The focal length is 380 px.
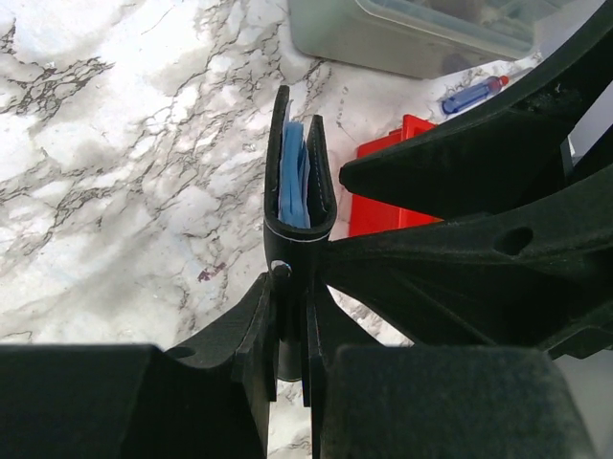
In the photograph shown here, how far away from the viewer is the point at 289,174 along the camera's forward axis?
122 mm

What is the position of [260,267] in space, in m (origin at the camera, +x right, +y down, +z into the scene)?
(-0.043, 0.029, 0.328)

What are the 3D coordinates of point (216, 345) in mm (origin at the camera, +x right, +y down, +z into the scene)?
(-19, 23, 76)

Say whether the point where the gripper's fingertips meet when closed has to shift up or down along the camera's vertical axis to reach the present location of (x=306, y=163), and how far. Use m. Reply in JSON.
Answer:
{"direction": "up", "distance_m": 0.044}

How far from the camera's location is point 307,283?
0.119 m

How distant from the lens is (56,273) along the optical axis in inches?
9.90

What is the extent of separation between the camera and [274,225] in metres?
0.100

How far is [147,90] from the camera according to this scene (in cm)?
28.1

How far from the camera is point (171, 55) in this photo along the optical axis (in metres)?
0.290

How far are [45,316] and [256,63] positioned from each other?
0.832ft

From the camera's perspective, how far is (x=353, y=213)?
0.373 metres

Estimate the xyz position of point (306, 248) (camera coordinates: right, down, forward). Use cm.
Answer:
(-0.1, 0.4, 10.4)

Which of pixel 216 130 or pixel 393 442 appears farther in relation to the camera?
pixel 216 130

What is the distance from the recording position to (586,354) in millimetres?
120

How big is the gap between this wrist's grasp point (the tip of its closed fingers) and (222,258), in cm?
17.4

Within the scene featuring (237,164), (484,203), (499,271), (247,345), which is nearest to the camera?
(247,345)

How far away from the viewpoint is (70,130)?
25.6cm

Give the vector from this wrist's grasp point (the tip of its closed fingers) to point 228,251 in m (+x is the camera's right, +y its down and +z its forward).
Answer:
(-0.061, -0.004, 0.164)

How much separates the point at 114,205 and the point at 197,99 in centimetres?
10.5

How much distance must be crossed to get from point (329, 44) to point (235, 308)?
0.947ft

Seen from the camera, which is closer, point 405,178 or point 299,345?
point 299,345

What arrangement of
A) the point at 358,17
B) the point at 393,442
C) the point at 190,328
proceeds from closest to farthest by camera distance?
the point at 393,442, the point at 358,17, the point at 190,328

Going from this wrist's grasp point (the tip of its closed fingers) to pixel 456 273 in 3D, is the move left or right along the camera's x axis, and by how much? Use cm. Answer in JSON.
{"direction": "right", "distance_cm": 5.2}

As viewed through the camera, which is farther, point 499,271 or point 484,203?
point 484,203

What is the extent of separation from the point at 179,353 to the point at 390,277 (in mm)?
78

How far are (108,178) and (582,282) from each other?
0.920 ft

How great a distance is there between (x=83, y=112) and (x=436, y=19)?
0.855 feet
